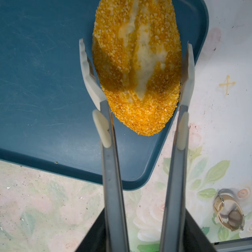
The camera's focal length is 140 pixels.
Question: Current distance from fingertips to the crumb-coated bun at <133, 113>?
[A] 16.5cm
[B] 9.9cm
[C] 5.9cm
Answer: B

